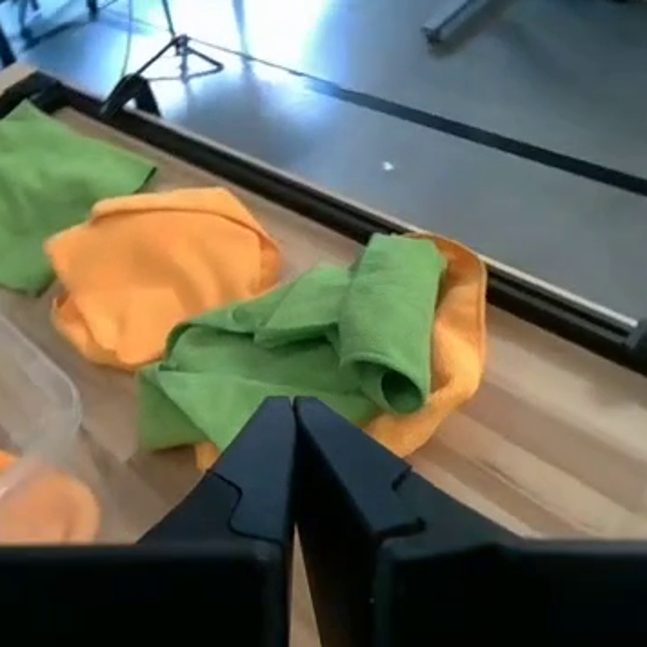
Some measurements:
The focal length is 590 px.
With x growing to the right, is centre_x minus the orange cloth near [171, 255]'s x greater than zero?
yes

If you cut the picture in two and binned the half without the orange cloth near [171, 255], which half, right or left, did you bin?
right

